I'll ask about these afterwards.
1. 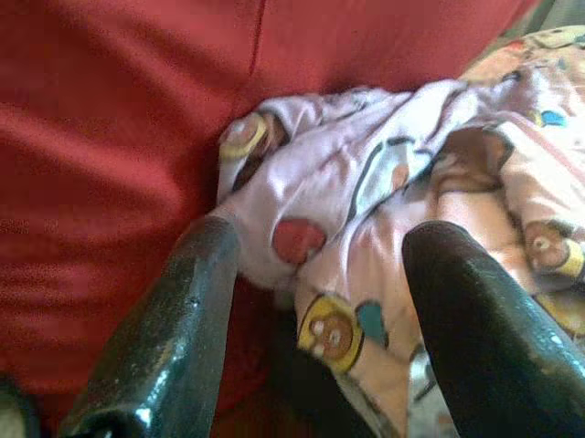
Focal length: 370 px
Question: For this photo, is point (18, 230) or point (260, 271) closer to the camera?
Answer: Point (18, 230)

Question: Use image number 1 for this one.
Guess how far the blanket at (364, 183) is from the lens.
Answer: 0.402 m

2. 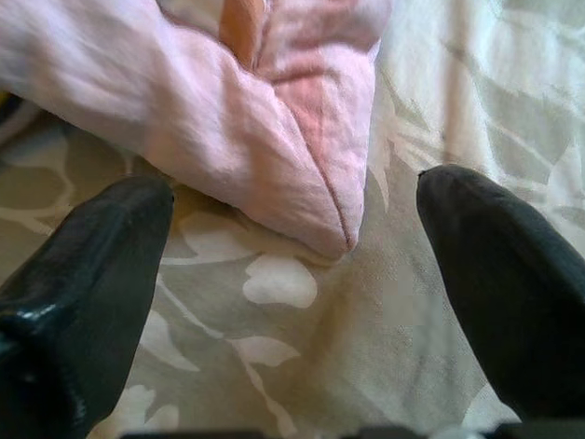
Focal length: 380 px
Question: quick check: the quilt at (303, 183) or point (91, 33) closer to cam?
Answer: Point (91, 33)

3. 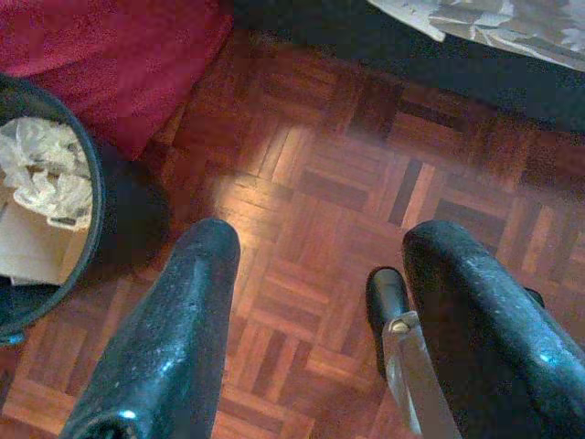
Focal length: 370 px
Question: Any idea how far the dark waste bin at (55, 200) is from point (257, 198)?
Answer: 0.318 m

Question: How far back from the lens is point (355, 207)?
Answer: 0.665 m

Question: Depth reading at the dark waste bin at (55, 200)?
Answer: 0.523 m

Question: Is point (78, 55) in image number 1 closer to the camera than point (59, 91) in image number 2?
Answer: No

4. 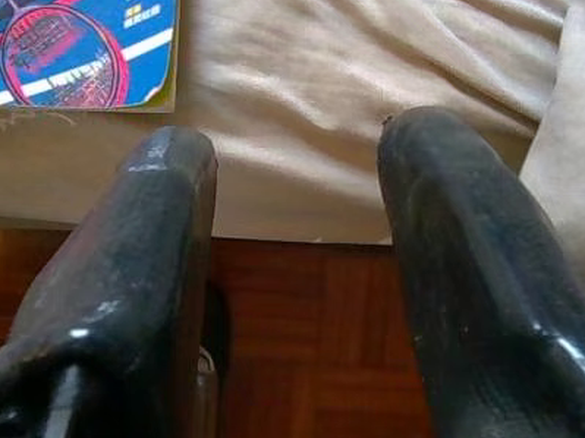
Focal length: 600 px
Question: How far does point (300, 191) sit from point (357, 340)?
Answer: 0.530 m

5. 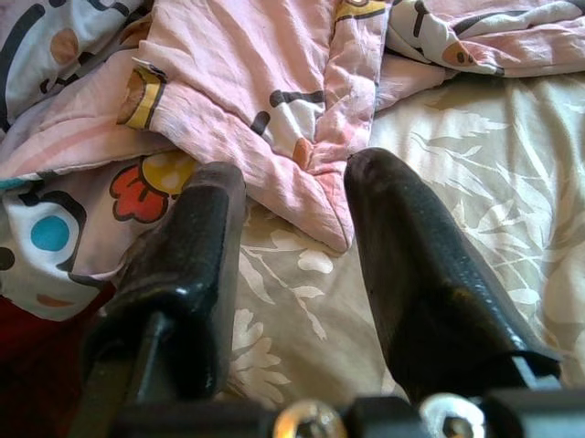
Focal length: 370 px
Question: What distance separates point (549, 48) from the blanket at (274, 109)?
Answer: 0.258 m

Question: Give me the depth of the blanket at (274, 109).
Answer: 0.280 m

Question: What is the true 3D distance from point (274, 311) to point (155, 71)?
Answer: 0.193 m

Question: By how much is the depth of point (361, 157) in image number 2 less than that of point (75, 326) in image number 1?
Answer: 0.266 m

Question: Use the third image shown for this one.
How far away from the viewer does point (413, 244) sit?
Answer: 0.098 m

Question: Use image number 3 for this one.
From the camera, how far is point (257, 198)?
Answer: 0.680 m

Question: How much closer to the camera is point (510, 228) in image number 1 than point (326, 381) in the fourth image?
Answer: 0.396 m

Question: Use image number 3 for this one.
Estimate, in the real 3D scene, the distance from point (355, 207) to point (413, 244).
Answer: 0.574 m

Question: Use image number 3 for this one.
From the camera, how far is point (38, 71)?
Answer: 0.434 m

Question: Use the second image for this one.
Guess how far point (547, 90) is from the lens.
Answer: 0.129 m

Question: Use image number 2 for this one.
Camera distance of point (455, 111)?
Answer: 0.126 m

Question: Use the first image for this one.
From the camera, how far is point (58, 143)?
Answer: 0.248 m

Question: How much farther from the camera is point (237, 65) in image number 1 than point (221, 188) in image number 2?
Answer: 0.212 m

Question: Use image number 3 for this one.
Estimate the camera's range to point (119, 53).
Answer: 0.496 m

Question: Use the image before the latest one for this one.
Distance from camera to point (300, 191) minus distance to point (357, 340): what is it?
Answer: -0.498 m

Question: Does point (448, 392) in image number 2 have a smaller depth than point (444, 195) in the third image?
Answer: Yes

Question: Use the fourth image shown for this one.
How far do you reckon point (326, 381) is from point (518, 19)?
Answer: 0.596 m

